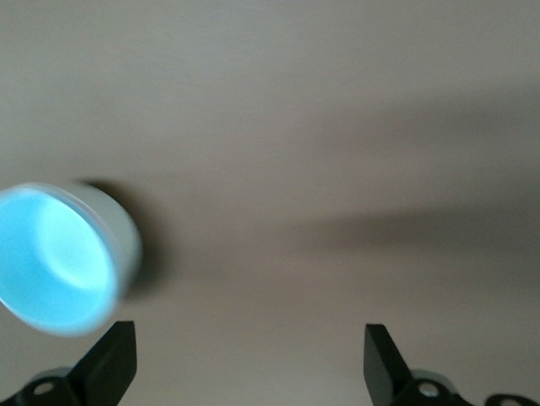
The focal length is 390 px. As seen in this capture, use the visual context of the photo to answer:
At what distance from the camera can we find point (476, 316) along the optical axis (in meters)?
0.30

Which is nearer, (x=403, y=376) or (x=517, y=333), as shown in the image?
(x=403, y=376)

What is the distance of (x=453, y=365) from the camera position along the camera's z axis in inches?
12.69

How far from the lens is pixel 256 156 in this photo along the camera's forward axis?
30.3 centimetres

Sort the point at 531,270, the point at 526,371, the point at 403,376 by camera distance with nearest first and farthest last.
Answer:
1. the point at 403,376
2. the point at 531,270
3. the point at 526,371

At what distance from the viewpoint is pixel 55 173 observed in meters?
0.35

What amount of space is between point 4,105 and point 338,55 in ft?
0.94

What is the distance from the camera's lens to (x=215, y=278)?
13.58 inches

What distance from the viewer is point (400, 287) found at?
0.31 m

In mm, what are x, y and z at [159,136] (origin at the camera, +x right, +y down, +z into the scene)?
(-90, -54, 316)

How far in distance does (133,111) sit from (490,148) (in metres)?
0.27

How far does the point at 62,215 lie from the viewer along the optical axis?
0.34 meters

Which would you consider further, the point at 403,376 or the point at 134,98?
the point at 134,98

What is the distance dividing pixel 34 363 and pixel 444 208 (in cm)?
44.0

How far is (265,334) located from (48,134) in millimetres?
258

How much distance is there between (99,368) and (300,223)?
0.686 feet

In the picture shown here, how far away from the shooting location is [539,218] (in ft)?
0.90

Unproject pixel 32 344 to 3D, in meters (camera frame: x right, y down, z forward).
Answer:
(-0.250, 0.148, 0.418)

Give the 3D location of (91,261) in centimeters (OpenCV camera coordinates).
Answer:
(-15.9, 5.2, 35.1)

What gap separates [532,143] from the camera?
0.849 feet

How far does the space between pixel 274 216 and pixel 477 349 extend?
0.647 ft

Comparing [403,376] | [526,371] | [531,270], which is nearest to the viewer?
[403,376]
